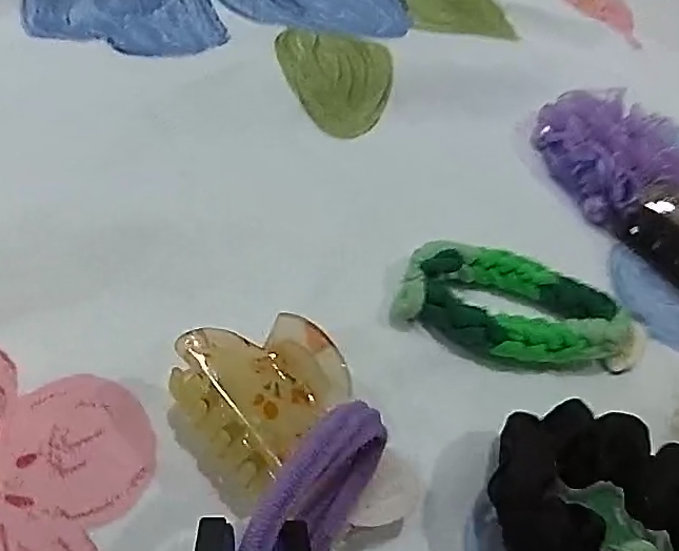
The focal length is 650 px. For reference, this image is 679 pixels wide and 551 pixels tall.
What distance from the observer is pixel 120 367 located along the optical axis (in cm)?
15.2

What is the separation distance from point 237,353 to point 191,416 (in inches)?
0.71

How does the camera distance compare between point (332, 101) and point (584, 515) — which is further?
point (332, 101)

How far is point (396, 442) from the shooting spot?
6.36 inches

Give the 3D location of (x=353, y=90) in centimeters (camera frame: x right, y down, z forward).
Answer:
(0.6, -7.0, 24.1)

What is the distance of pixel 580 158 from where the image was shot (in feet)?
0.847

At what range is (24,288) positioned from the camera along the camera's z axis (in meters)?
0.157

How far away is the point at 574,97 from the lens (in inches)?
10.57

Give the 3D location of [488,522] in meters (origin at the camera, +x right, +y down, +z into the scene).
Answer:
(0.040, 0.061, 0.155)

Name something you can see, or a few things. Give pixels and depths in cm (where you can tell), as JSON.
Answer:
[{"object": "purple elastic hair tie", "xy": [312, 489]}, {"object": "floral bedsheet", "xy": [70, 189], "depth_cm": 17.8}]

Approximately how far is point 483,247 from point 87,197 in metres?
0.120

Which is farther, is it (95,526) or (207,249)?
(207,249)

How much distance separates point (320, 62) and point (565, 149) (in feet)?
0.352

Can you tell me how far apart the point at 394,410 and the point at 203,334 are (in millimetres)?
56

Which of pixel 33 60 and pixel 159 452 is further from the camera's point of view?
pixel 33 60

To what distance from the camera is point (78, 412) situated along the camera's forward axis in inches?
5.59

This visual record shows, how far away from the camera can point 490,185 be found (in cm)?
24.1

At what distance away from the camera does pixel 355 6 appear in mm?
293
